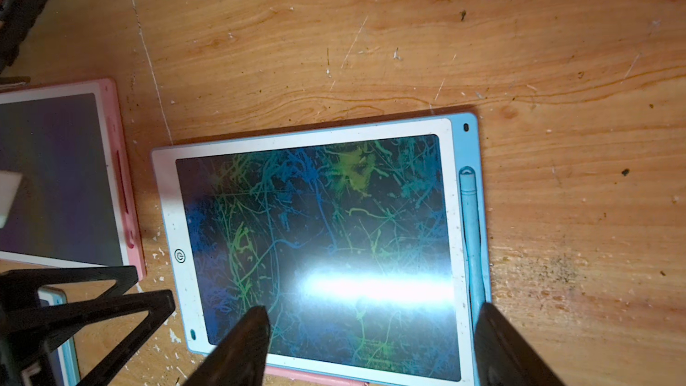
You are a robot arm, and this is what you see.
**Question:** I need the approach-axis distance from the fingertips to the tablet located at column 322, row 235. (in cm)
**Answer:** 12.3 centimetres.

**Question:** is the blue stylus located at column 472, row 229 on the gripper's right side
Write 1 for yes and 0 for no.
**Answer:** 1

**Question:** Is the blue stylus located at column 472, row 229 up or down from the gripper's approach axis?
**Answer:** Down.

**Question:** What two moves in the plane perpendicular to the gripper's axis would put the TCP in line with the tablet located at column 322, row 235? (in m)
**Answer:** Left 0.042 metres; down 0.075 metres.

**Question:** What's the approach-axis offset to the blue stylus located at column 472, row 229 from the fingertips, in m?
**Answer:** 0.096 metres.

